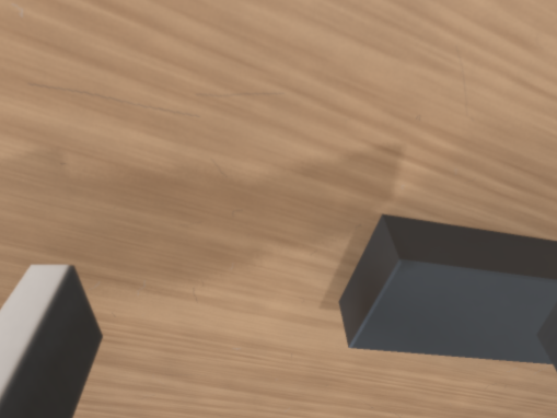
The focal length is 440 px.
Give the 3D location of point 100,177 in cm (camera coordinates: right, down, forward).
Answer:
(-5.5, -1.0, 13.7)

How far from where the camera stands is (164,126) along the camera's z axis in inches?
5.03

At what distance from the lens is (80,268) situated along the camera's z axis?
0.161m

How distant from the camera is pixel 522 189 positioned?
15.1 cm

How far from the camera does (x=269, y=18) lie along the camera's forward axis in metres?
0.111

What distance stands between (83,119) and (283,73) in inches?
2.27

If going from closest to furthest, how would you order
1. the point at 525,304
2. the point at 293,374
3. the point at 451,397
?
the point at 525,304
the point at 293,374
the point at 451,397

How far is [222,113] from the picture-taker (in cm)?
12.6

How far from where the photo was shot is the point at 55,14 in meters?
0.108

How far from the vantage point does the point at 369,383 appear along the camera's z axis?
0.746ft

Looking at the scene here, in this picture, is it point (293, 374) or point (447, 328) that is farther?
point (293, 374)

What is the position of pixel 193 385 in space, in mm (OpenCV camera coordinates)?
(-43, 89, 217)

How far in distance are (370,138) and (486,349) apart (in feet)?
0.332

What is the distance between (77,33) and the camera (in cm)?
11.1

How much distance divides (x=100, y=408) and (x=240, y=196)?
156mm

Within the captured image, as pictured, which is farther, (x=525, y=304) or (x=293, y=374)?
(x=293, y=374)

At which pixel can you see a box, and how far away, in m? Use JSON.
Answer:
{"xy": [460, 290], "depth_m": 0.146}
